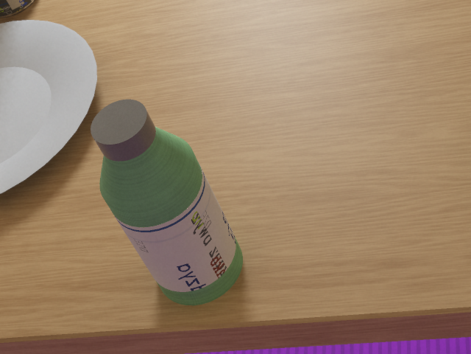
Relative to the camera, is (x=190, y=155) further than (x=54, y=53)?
No

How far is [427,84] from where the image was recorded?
62.0cm

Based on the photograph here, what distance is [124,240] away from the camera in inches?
24.04

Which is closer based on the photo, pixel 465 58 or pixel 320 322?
pixel 320 322

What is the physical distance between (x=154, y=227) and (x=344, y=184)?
13.8cm

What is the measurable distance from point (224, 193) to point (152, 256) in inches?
3.78

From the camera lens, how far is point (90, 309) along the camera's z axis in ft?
1.915

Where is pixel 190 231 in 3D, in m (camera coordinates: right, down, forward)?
(-0.024, 0.029, 0.517)

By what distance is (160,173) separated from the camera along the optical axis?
0.492m

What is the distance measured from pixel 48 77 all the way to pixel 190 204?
0.264 meters

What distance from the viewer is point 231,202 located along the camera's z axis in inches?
23.82

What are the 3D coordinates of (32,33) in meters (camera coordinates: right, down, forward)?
(-0.158, -0.111, 0.754)

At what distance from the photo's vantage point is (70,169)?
66.5 cm

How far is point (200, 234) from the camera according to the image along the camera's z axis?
0.524 metres

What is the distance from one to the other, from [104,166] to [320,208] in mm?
146

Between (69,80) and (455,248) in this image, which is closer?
(455,248)

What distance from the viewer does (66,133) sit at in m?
0.668
